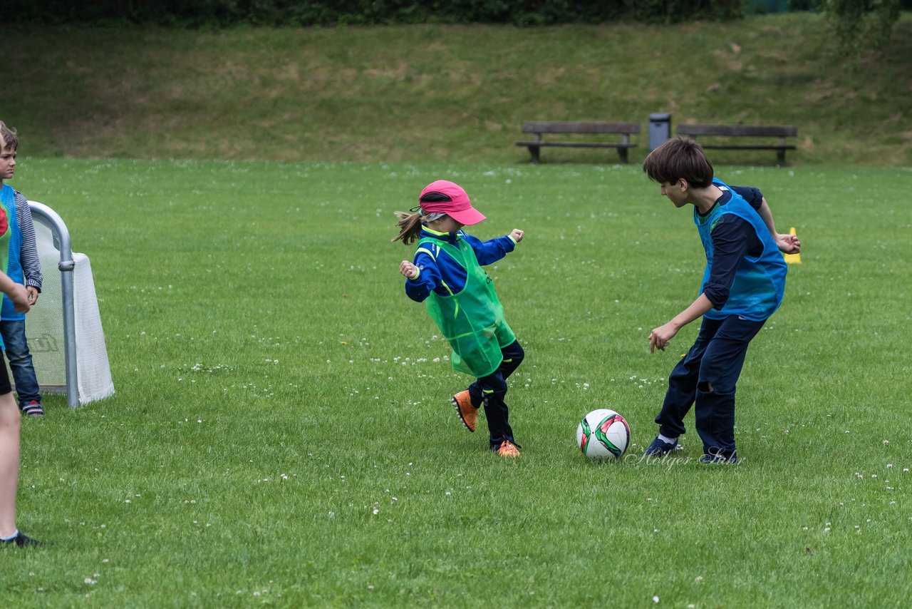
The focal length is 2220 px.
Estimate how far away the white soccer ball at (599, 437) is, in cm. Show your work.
Opposite edges: (575, 434), (630, 434)
Physical size ~ 30.9 cm
Size in pixels = 630 - 575 = 55 px
Depth = focal length * physical size / size in pixels = 2220 * 30.9 / 55 = 1247.2 cm
